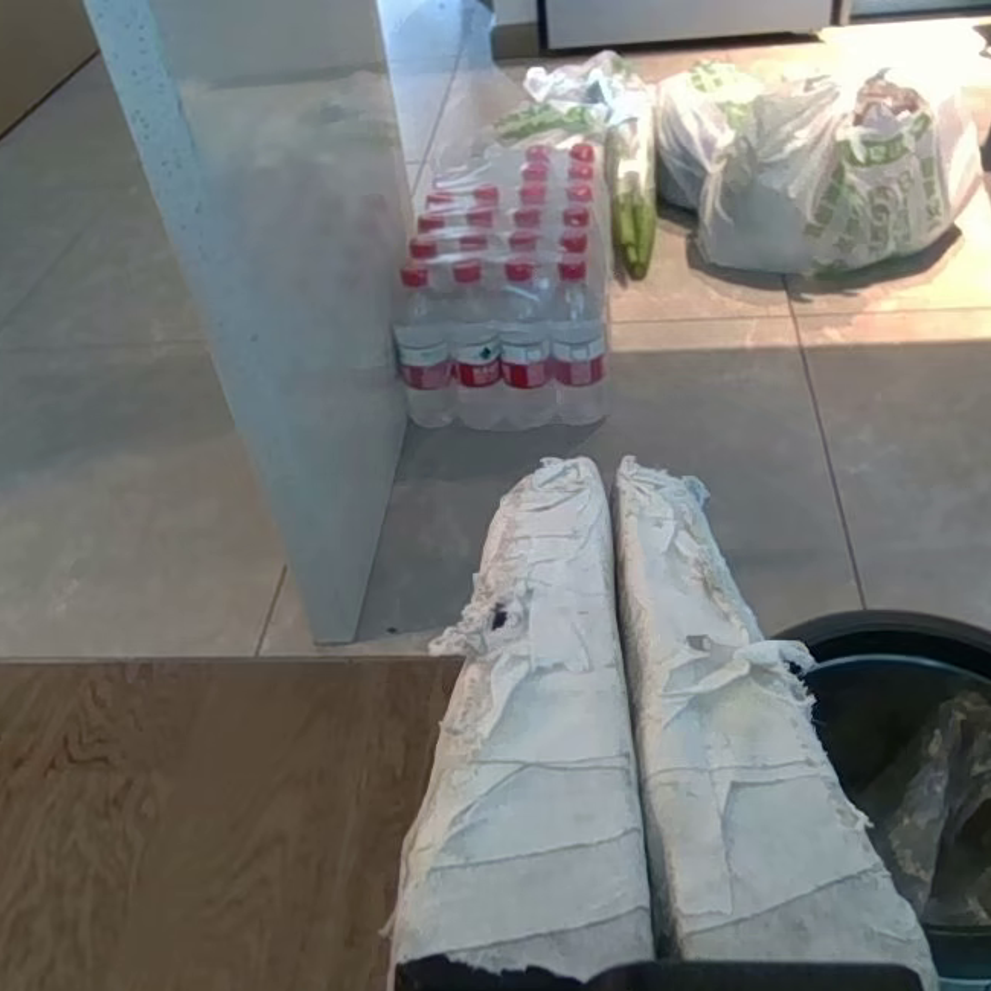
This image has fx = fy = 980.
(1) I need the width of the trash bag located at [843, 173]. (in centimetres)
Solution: 27.0
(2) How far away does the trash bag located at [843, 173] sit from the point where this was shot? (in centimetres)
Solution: 135.0
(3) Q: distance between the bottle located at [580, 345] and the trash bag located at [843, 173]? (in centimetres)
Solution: 50.0
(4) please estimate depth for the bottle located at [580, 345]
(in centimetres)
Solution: 117.4
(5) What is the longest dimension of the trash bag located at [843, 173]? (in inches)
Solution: 15.3
